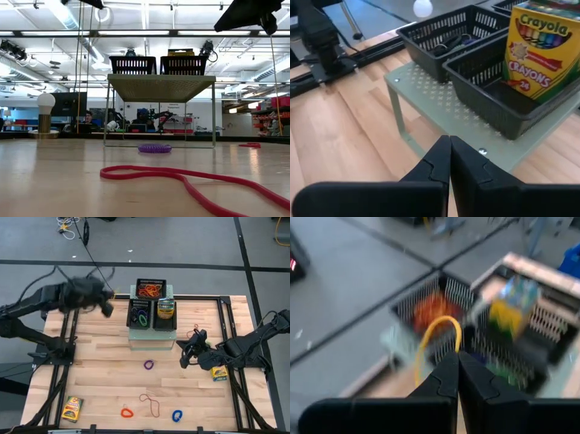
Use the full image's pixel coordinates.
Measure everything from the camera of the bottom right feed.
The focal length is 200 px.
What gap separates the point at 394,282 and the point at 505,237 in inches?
62.82

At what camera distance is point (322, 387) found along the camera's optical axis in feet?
4.424

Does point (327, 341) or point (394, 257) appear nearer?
point (327, 341)

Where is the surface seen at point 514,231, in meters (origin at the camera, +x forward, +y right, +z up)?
(2.636, 1.093, 1.289)

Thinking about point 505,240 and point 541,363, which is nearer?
point 541,363

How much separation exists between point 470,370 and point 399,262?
93.90 inches

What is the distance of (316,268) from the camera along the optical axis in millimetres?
2294

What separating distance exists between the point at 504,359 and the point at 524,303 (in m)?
0.101

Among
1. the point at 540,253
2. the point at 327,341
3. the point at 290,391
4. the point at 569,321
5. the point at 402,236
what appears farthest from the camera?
the point at 402,236

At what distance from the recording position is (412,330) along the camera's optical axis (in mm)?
360

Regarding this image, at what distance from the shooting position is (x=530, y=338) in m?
0.382

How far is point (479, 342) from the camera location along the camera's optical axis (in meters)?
0.352

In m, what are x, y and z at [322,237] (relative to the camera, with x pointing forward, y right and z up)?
(2.796, -1.587, 1.254)

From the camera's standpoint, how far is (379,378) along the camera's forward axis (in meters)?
0.492

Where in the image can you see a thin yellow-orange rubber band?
(442, 318)

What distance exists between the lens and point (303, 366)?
57.65 inches

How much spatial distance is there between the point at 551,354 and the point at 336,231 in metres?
3.366

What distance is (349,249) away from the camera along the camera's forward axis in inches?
100.09
